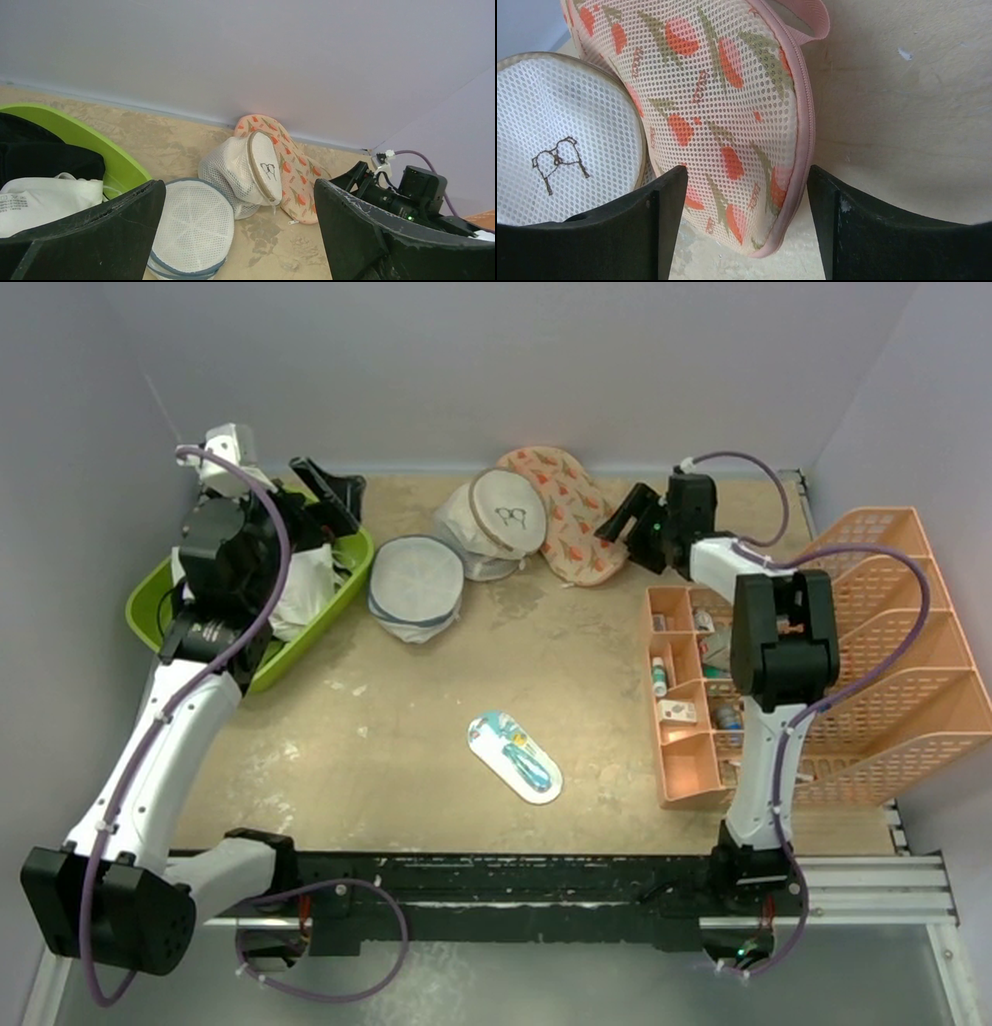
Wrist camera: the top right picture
<question>Is the round white bag at (560,146) rightward of where the gripper currently is? Reply YES or NO.</question>
<answer>NO</answer>
<question>What distance is the laundry bag at (730,87) from the robot's fingertips? Say it as you would aloud.</question>
<answer>Five centimetres</answer>
<question>How far forward of the tool tip is the round white bag at (560,146), along the tool axis? Say it as you would aloud.</question>
<answer>Four centimetres</answer>
